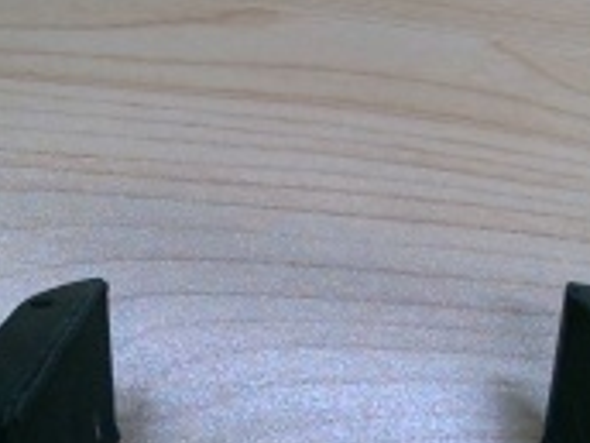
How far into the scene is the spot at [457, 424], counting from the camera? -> Roughly 10.8 cm
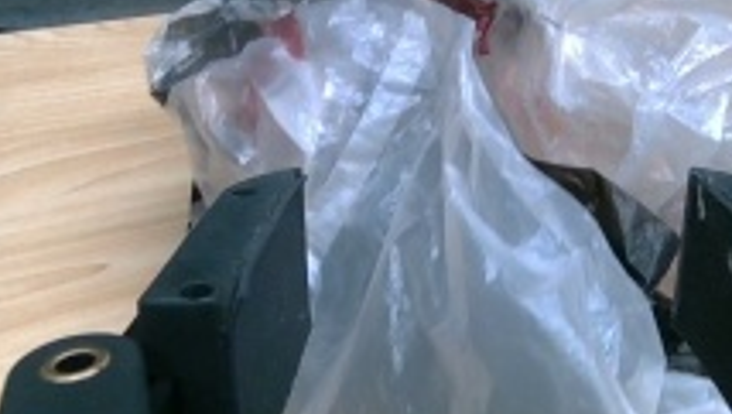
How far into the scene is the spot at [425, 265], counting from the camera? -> Roughly 17.3 cm
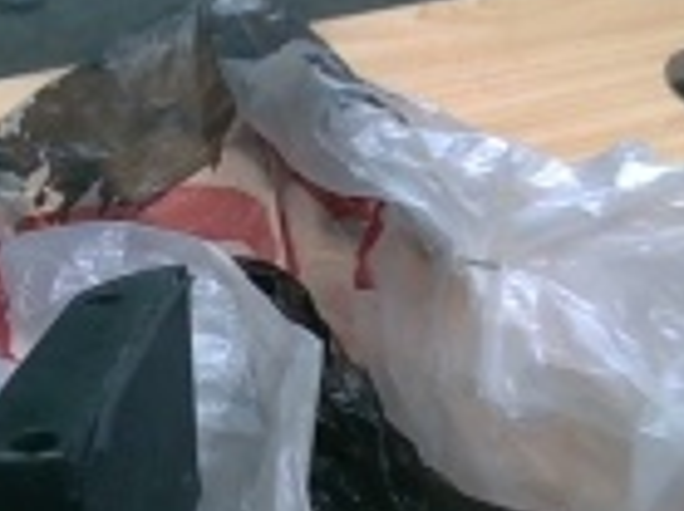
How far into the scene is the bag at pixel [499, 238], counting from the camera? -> Roughly 16.9 cm
